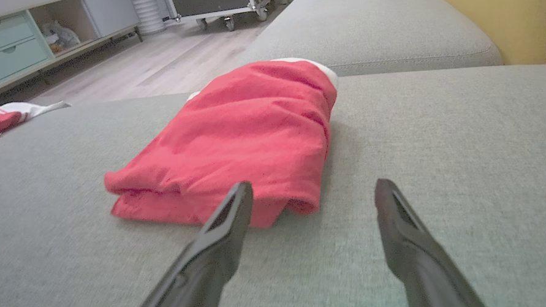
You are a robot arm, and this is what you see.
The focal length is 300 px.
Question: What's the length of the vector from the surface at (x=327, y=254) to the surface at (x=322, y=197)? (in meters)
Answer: Approx. 0.046 m.

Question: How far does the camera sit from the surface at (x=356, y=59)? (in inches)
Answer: Approx. 22.3 in.

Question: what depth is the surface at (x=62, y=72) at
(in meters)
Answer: Approx. 2.563 m.

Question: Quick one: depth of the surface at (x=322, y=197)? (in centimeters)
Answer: Approx. 21.0 cm.

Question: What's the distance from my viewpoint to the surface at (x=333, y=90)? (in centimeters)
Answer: Approx. 24.2 cm.

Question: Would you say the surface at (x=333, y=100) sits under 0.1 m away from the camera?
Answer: No.

